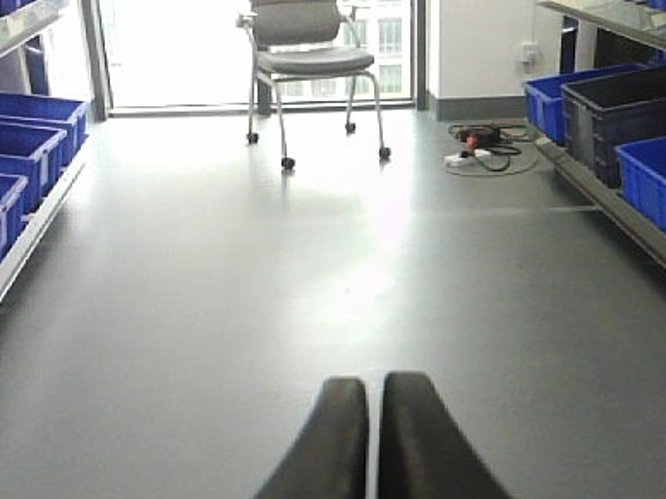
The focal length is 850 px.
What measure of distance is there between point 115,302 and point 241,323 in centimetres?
38.7

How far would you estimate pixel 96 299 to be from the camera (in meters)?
2.387

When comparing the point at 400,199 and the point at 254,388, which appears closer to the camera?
the point at 254,388

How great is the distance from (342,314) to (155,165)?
163.0cm

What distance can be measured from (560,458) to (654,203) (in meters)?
0.810

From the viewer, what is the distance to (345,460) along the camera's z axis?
0.091 m

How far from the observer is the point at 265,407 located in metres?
1.847

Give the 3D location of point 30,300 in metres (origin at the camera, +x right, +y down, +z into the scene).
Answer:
(-0.829, 0.140, 2.387)

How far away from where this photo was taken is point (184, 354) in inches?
81.72

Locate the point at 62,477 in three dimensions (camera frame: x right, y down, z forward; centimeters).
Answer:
(-50.9, 43.1, 165.5)

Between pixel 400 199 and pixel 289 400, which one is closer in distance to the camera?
pixel 289 400

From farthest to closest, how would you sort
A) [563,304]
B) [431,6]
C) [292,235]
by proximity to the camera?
[431,6], [292,235], [563,304]

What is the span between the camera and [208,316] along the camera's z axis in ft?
7.424

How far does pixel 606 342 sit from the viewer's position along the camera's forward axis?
2042 millimetres

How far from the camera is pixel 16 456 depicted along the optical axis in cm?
172.9

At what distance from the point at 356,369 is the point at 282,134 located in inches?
74.68

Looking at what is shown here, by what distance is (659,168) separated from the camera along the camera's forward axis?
2.303 m

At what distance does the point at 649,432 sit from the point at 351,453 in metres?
1.761

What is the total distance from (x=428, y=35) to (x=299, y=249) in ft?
6.536

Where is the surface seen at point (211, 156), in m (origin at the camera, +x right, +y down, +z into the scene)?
(-0.524, -0.404, 3.689)

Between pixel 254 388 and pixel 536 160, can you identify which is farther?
pixel 536 160

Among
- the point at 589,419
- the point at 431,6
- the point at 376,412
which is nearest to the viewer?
the point at 376,412

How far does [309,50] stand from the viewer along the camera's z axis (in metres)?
3.781
